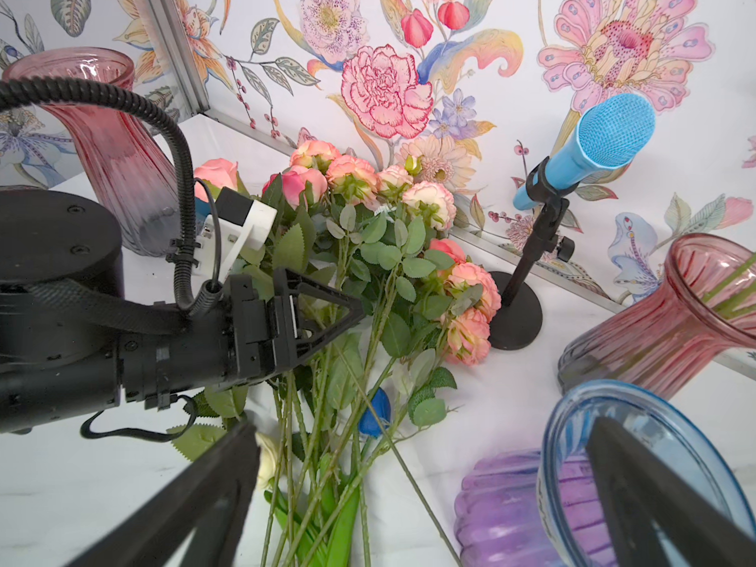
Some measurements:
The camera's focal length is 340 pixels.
**Which way could the blue microphone slide in the image and risk hitting the blue bloom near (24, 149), right or left?**
left

**Starting above the blue bloom, does the gripper need to move right in the image to reach the blue microphone?**
yes

**Were the two exactly the same model, which would appear tinier in this gripper's view, the blue bloom or the blue microphone?**
the blue bloom

